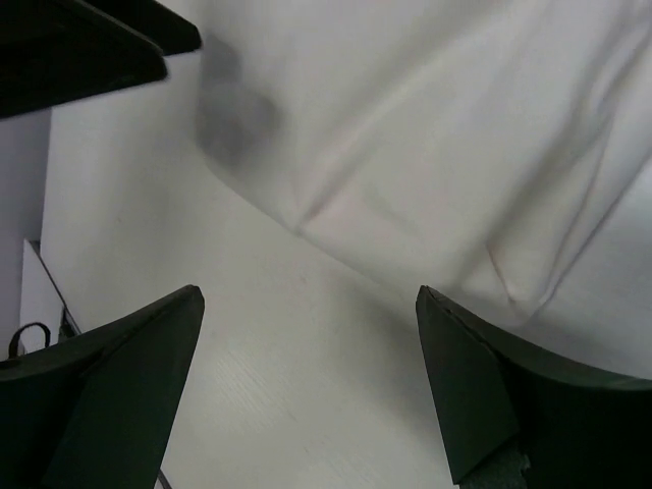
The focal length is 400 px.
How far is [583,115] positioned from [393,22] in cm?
10.7

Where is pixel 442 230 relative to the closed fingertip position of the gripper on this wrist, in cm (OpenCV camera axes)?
(6.5, -2.7, 5.1)

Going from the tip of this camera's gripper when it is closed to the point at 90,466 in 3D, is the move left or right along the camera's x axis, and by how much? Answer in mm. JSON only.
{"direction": "left", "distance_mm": 42}

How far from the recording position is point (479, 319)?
0.11 metres

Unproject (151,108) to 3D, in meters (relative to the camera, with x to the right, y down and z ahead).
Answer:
(-0.167, -0.136, 0.378)

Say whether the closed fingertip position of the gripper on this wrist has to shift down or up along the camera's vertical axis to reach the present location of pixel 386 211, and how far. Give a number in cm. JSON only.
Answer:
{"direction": "up", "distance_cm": 3.8}

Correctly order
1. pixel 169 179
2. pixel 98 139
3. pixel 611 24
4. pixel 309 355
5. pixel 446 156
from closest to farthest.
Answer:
pixel 611 24
pixel 446 156
pixel 309 355
pixel 169 179
pixel 98 139

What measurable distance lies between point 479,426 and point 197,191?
0.986 feet

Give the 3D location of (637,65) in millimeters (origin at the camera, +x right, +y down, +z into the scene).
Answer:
(115, -69, 147)

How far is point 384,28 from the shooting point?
0.696 feet

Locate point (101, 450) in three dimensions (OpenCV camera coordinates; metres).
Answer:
(-0.047, 0.042, 0.083)

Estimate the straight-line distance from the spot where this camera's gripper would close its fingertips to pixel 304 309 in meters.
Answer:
0.12

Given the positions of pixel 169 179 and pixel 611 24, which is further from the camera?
pixel 169 179

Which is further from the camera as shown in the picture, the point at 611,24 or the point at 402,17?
the point at 402,17

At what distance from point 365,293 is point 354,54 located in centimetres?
13.8

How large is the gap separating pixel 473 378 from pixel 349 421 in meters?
0.17

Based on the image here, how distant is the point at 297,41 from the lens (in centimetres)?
25.2

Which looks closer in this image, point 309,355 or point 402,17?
point 402,17

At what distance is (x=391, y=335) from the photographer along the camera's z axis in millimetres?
225

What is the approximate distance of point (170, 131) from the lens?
35.8 centimetres

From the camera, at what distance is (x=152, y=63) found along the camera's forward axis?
0.500 ft

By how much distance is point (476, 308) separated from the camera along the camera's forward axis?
193 mm

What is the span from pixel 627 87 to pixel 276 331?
0.24 m

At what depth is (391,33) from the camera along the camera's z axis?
210 millimetres

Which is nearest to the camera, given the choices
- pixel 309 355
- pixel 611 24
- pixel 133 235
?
pixel 611 24

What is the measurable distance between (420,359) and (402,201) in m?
0.09

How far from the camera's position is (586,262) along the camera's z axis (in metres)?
0.16
